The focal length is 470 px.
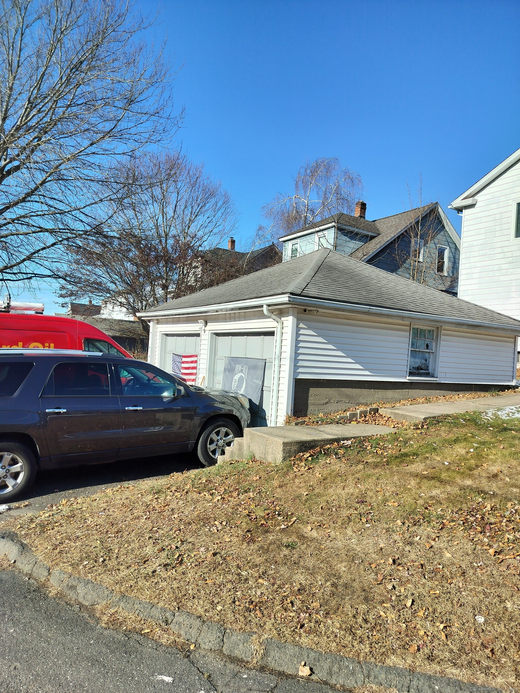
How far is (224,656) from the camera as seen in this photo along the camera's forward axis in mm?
3025

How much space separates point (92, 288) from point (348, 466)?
926 inches

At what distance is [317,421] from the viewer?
8.66 metres

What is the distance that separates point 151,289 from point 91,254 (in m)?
15.4

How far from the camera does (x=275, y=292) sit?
9258 millimetres

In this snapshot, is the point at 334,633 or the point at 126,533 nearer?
the point at 334,633

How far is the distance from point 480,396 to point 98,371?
9219 mm

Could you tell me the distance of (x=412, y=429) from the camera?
7465mm

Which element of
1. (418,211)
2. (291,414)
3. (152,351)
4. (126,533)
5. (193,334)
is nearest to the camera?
(126,533)

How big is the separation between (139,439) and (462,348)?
348 inches

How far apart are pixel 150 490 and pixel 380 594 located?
3382mm

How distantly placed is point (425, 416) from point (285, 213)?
2596cm

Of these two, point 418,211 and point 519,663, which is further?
point 418,211

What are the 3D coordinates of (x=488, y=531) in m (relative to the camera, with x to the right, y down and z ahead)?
(2.03, 1.65, 4.19)

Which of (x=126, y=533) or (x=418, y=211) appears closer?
(x=126, y=533)

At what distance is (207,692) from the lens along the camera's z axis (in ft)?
8.85

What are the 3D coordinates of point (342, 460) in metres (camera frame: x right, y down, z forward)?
(1.08, 1.48, 6.13)

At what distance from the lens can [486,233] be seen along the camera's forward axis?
1709 centimetres

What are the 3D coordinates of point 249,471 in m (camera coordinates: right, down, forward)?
(-0.14, 1.66, 6.25)

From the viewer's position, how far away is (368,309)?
969 cm

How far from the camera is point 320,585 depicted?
3.64 meters

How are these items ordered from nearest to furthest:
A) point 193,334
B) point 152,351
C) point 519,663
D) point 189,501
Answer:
point 519,663, point 189,501, point 193,334, point 152,351

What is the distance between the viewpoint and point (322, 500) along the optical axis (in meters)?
5.13
